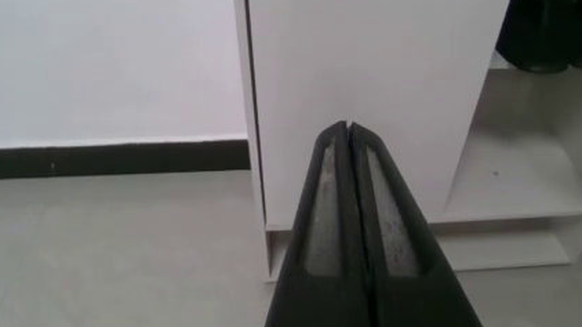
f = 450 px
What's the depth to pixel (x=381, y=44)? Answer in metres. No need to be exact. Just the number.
0.41

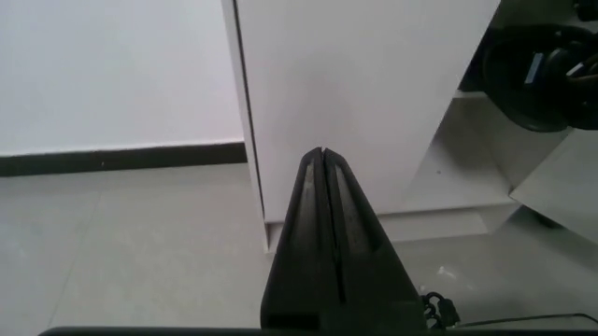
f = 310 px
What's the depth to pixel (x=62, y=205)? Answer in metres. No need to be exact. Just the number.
0.67

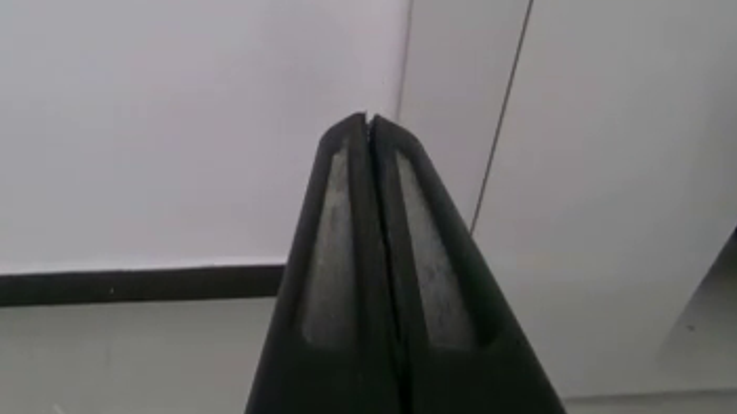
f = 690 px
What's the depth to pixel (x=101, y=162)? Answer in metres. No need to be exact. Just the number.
0.78

